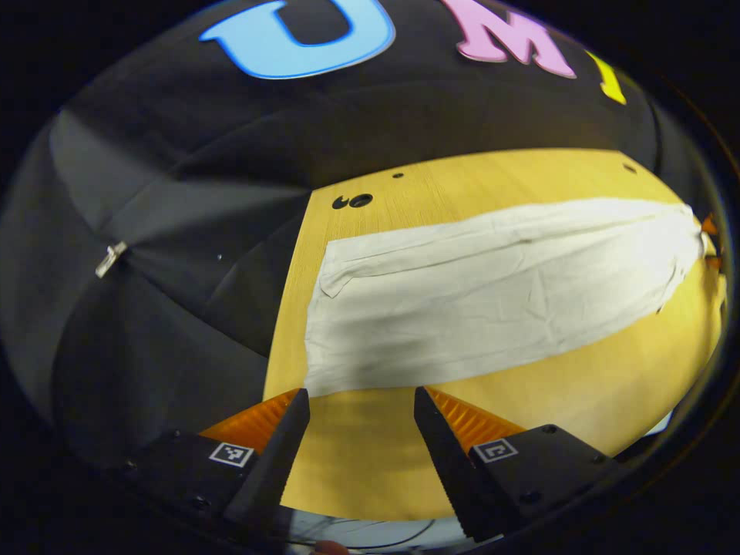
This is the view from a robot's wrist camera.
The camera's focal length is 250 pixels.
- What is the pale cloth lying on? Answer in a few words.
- a light wooden tabletop
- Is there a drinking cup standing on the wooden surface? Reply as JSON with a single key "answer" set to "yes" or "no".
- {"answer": "no"}
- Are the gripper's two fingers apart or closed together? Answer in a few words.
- apart, open
- Which is the far one, the point @ (x=483, y=294) or the spot at pixel (x=520, y=439)?
- The point @ (x=483, y=294) is farther.
